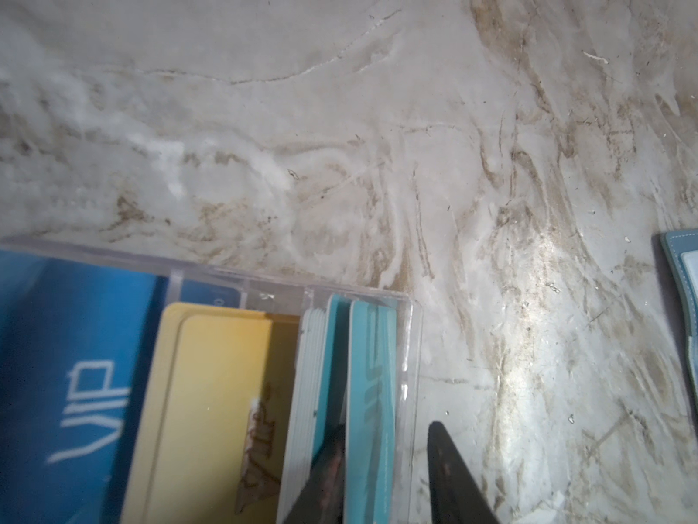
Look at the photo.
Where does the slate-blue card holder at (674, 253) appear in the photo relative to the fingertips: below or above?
Above
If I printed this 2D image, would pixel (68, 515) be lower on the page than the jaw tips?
Yes
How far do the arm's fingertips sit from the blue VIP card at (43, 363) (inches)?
Roughly 3.4 in
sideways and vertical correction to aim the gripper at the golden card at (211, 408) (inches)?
1.8 in to the left / 1.0 in up
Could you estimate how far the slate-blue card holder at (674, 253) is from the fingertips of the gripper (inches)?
Roughly 7.7 in
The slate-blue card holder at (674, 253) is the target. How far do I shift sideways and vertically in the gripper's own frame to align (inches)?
6.6 in to the right / 0.8 in up
